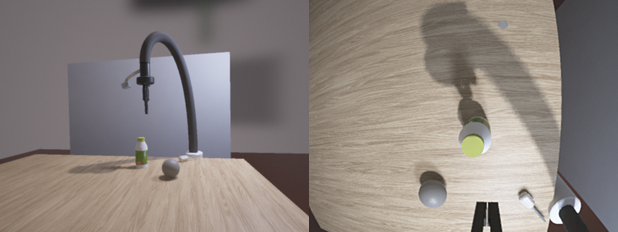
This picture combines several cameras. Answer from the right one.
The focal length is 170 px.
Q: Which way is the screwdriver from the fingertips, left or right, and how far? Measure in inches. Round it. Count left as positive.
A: -4
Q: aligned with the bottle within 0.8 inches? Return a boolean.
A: False
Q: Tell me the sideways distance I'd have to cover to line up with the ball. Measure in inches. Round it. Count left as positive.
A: 4
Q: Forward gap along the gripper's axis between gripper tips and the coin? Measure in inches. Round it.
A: 8
